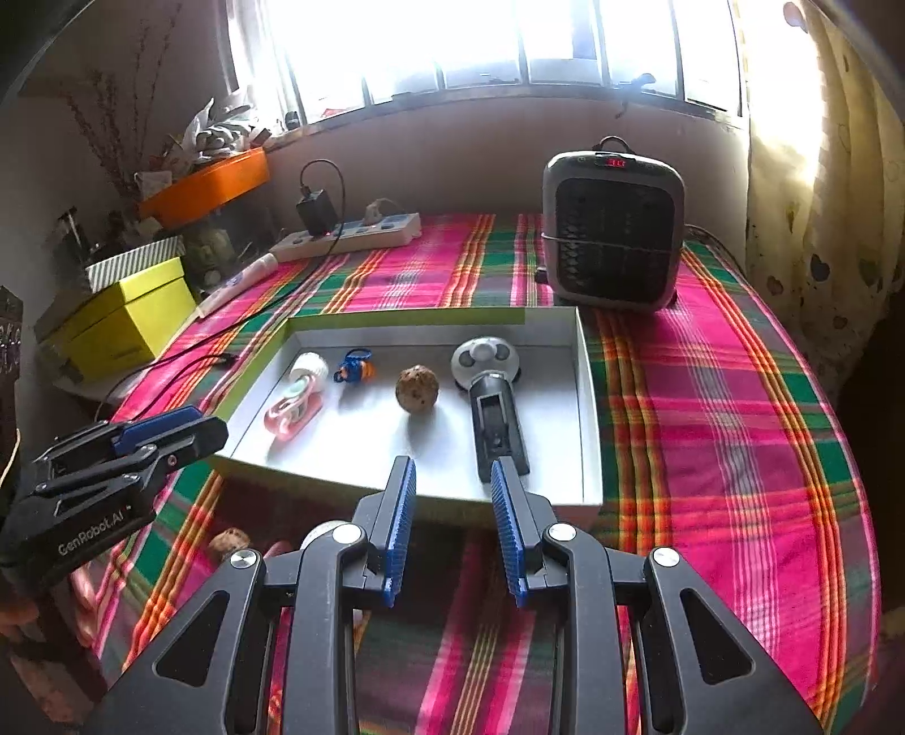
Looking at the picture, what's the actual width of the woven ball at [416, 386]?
Approximately 2.6cm.

